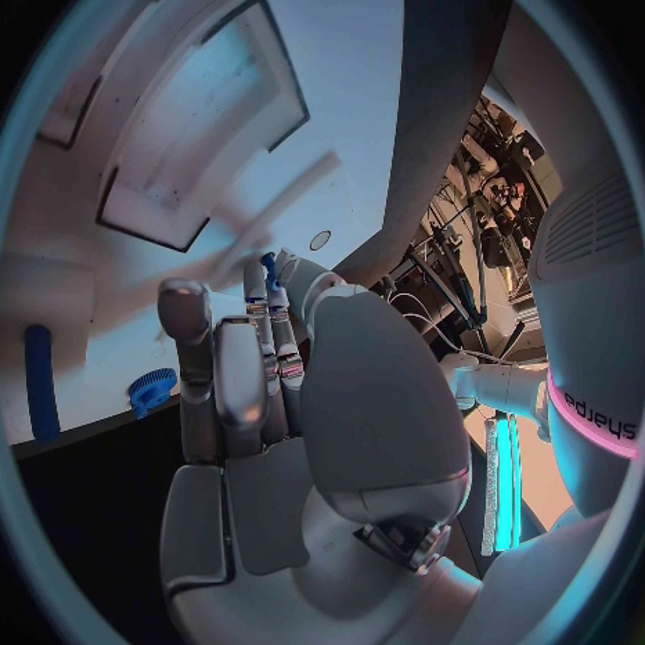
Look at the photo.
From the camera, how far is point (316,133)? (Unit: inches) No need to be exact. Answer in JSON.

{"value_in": 3}

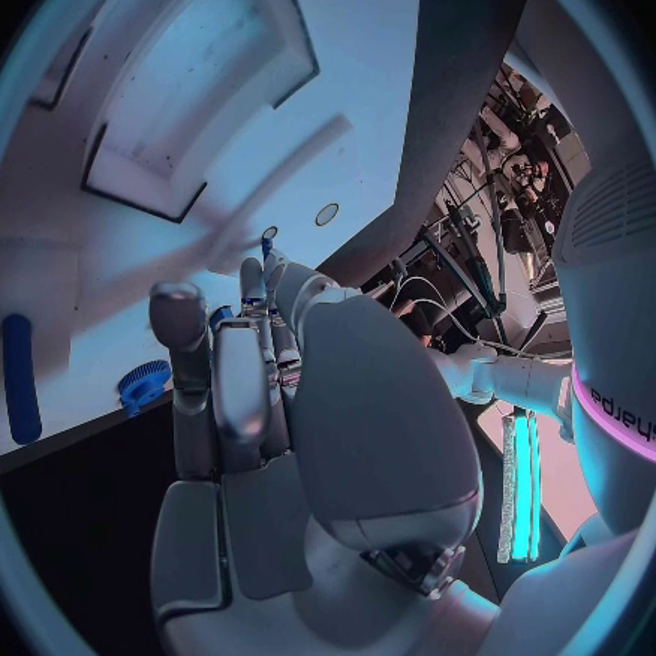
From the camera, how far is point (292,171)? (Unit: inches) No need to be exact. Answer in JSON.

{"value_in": 4}

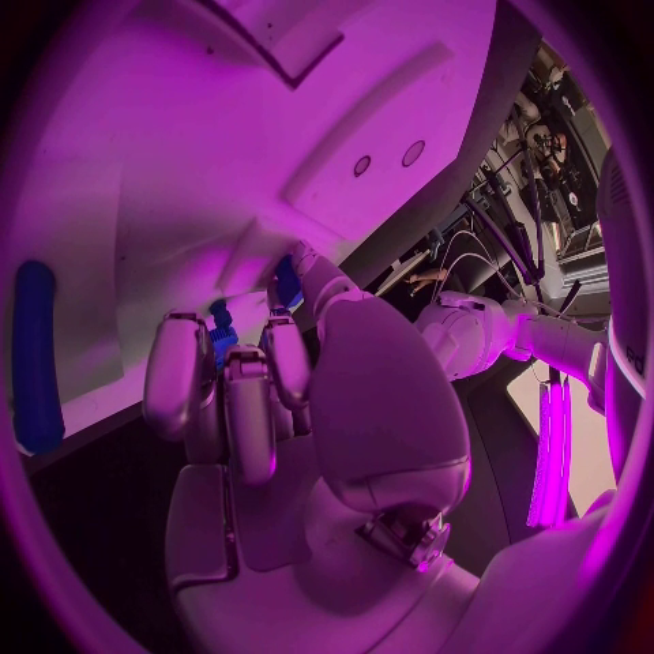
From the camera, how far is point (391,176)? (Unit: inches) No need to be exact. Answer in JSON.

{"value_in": 5}

